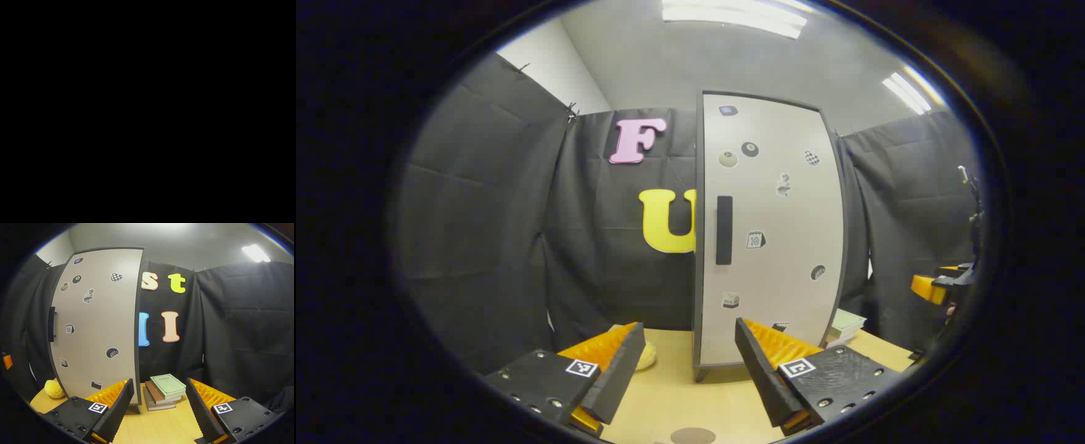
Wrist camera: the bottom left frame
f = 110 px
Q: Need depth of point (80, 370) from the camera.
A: approx. 360 millimetres
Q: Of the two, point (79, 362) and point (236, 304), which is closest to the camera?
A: point (79, 362)
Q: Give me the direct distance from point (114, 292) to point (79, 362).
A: approx. 333 millimetres
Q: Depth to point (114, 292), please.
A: approx. 359 millimetres
